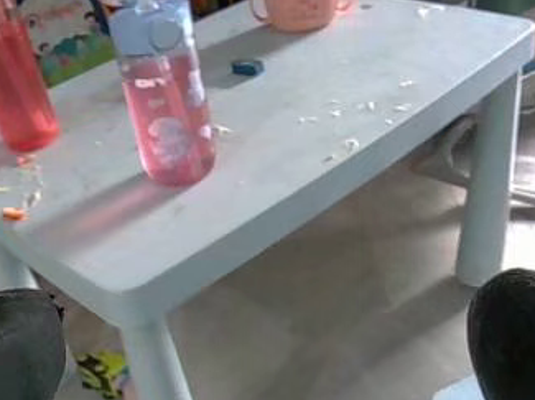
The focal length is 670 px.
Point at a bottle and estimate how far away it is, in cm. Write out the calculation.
Position in the image: (152, 32)
Opposite edges: (122, 73), (195, 51)
Span in pixels = sqrt((195 - 122)^2 + (73 - 51)^2) = 76 px
True span ≈ 7.3 cm
Distance = focal length * true span / span in pixels = 670 * 7.3 / 76 = 64.4 cm
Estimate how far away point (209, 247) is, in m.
0.626
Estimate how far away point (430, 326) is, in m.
1.120
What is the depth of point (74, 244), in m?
0.664
